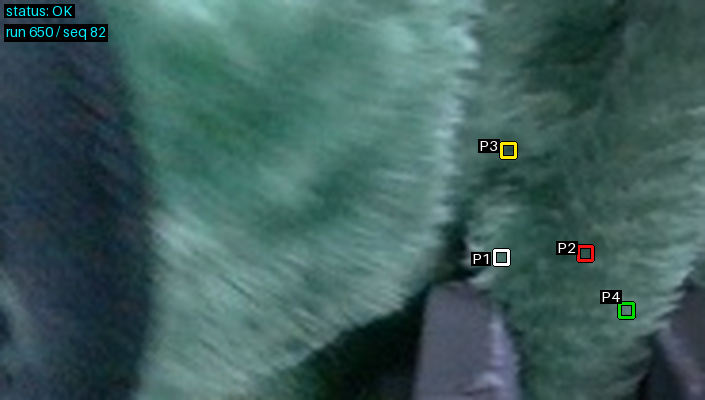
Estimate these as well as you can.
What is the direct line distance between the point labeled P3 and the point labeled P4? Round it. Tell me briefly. roughly 1 inch
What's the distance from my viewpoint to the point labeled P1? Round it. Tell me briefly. Somewhere near 4 inches.
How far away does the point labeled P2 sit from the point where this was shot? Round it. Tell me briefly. I'd estimate 3 inches.
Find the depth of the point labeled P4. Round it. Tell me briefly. Maybe 3 inches.
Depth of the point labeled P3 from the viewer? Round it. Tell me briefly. 4 inches from the camera.
